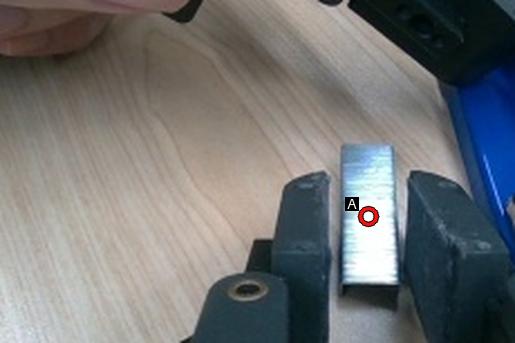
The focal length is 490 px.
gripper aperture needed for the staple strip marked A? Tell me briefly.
The staple strip marked A has a width of 1.1 centimetres.

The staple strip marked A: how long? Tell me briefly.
At full length, the staple strip marked A measures close to 2.9 centimetres.

